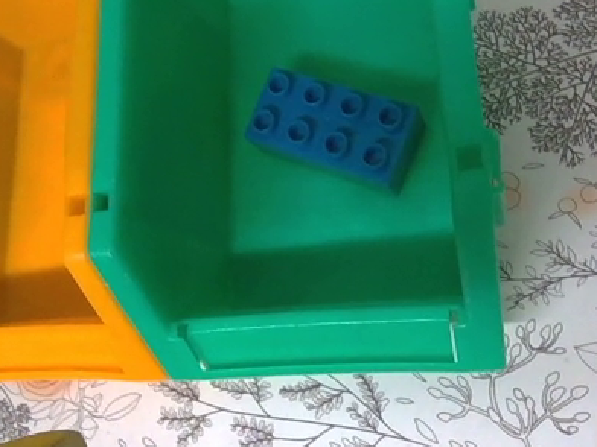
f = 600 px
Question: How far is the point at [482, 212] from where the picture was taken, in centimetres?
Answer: roughly 14.9 cm

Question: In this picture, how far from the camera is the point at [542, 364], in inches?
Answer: roughly 8.1 in

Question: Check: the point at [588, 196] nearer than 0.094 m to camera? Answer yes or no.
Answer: no

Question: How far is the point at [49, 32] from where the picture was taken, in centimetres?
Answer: roughly 30.3 cm

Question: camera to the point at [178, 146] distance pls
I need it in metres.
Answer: roughly 0.223 m

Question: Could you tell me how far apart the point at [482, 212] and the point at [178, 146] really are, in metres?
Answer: roughly 0.120 m

